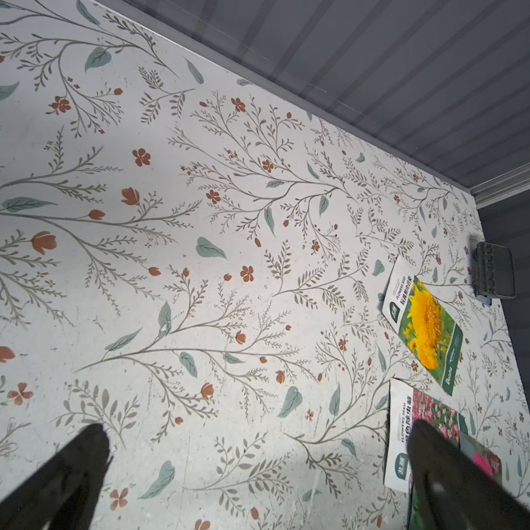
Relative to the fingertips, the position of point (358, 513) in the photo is lower.
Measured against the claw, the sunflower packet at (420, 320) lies right.
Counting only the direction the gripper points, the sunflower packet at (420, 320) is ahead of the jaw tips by 0.30 meters.
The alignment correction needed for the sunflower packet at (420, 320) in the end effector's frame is 0.25 meters to the right and 0.18 meters down.
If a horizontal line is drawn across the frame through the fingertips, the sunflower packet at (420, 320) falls above it.
